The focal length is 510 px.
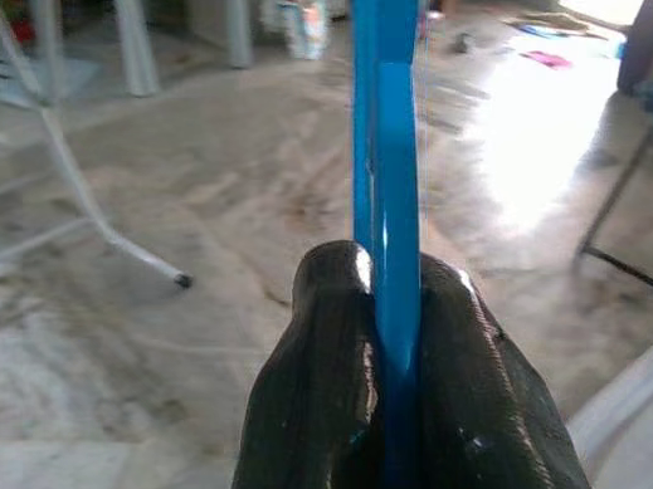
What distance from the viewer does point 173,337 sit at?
1.010 meters

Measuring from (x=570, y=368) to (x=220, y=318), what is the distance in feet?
2.329

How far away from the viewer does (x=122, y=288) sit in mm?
1095

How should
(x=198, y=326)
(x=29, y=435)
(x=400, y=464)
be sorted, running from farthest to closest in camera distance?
(x=198, y=326) > (x=29, y=435) > (x=400, y=464)

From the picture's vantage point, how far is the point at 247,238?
48.62 inches

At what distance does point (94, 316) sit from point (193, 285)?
19.6 cm

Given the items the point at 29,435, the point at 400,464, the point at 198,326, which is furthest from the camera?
the point at 198,326

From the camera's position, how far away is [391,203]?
0.238 feet

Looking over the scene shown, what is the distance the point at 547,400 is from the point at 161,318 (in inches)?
41.40

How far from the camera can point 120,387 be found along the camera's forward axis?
0.931 m

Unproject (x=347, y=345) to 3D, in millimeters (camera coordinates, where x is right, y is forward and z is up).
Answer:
(3, 63, -12)

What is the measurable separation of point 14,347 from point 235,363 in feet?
1.346

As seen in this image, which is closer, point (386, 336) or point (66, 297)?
point (386, 336)

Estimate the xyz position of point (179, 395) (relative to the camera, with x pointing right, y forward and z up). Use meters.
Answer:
(-0.260, 0.925, -0.267)

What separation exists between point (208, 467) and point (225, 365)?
0.183 meters

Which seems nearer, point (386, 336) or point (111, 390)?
point (386, 336)

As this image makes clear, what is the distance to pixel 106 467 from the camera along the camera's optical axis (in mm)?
844

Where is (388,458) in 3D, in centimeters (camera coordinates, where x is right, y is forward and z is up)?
(0.8, 6.3, -2.6)

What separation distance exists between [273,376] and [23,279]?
1.213 metres

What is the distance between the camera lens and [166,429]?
2.898 ft

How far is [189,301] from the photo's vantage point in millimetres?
1080

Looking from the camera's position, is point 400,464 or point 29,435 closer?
point 400,464

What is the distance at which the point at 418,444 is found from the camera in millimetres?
64
